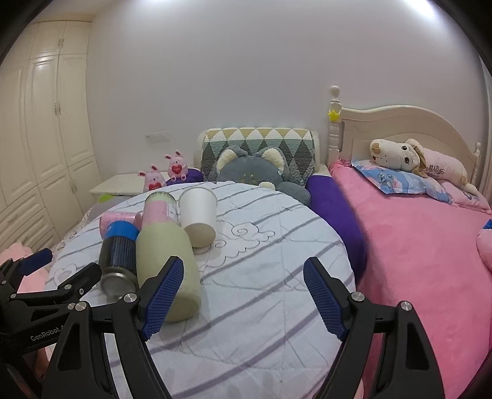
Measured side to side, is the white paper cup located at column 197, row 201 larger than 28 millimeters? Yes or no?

Yes.

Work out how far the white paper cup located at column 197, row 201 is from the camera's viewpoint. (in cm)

29.9

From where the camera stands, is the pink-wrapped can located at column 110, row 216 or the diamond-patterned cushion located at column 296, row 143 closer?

pink-wrapped can

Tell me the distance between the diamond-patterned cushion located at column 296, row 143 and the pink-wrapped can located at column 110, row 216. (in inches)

37.9

